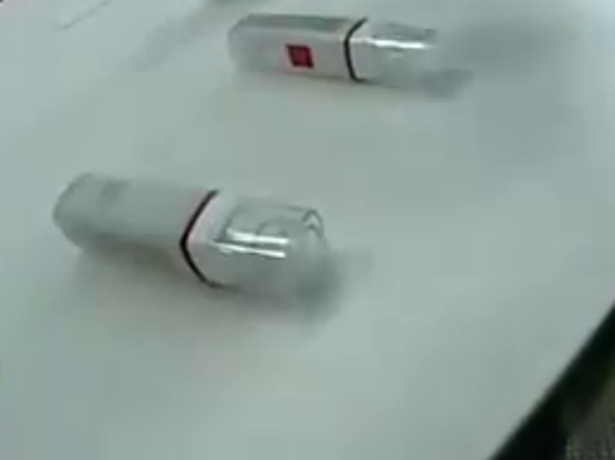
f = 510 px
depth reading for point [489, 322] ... 156mm.
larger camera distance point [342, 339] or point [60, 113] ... Point [60, 113].
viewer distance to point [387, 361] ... 155mm.
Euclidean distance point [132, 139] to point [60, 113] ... 104mm.
